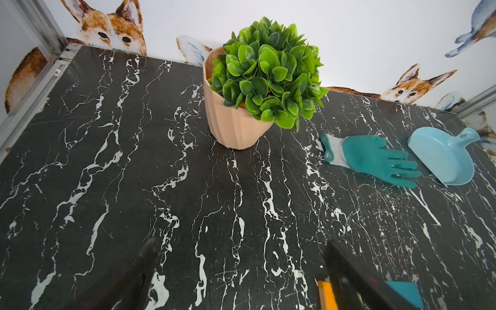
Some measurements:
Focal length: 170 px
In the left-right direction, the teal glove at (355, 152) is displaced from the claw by 23.8 cm right.
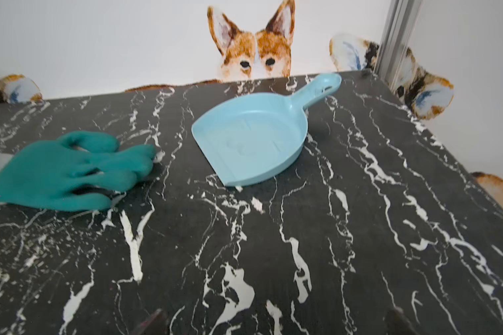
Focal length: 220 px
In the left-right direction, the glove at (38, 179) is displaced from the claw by 25.2 cm left.
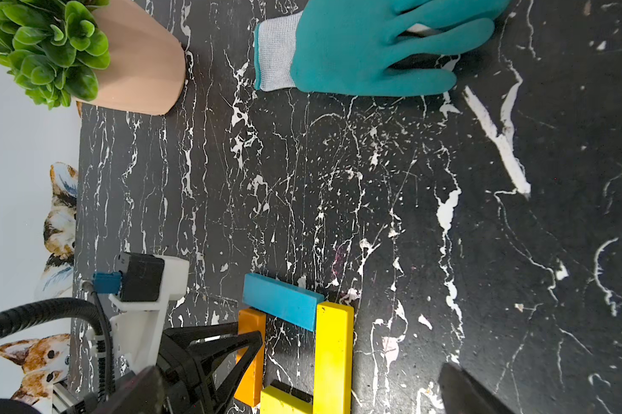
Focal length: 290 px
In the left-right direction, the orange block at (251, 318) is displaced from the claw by 5.5 cm left.
